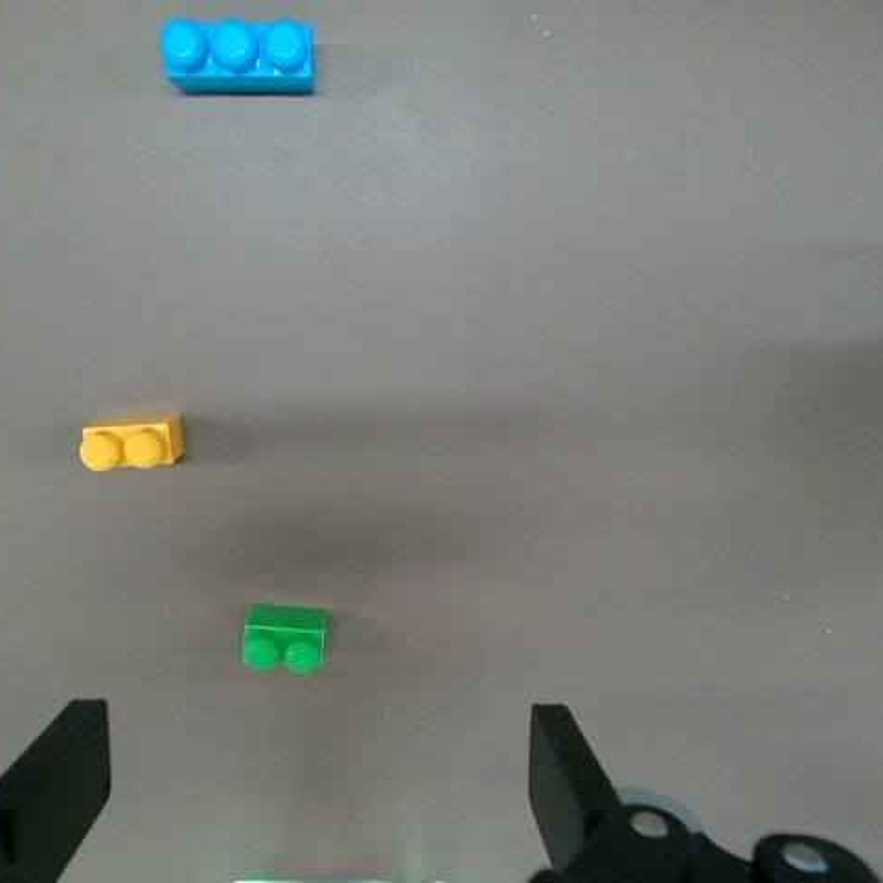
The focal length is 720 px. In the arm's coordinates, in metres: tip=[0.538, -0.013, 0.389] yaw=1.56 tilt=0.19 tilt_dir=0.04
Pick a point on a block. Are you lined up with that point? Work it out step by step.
Block: at (234, 56)
Spot straight below the gripper: (348, 389)
Offset right in the picture ≈ -0.065 m
Offset up in the picture ≈ 0.223 m
Picture right, in the arm's axes = (cos(yaw), sin(yaw)) = (cos(1.56), sin(1.56)) = (0.011, 1.000)
Picture up, in the arm's axes = (-sin(yaw), cos(yaw)) = (-1.000, 0.011)
Move = offset right × picture right + offset up × picture up = -0.065 × (0.011, 1.000) + 0.223 × (-1.000, 0.011) = (-0.224, -0.063) m
New position = tip + move = (0.538, -0.013) + (-0.224, -0.063) = (0.314, -0.076) m
Length of the move = √((-0.224)² + (-0.063)²) = 0.233 m
Lined up (within 0.02 m)? 0.233 ≥ 0.02, so no
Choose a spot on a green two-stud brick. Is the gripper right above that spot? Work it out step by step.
Green two-stud brick: at (278, 633)
Spot straight below the gripper: (348, 389)
Offset right in the picture ≈ -0.058 m
Offset up in the picture ≈ -0.184 m
Picture right, in the arm's axes = (cos(yaw), sin(yaw)) = (cos(1.56), sin(1.56)) = (0.011, 1.000)
Picture up, in the arm's axes = (-sin(yaw), cos(yaw)) = (-1.000, 0.011)
Move = offset right × picture right + offset up × picture up = -0.058 × (0.011, 1.000) + (-0.184) × (-1.000, 0.011) = (0.183, -0.060) m
New position = tip + move = (0.538, -0.013) + (0.183, -0.060) = (0.721, -0.073) m
Length of the move = √(0.183² + (-0.060)²) = 0.193 m
Lined up (within 0.02 m)? 0.193 ≥ 0.02, so no
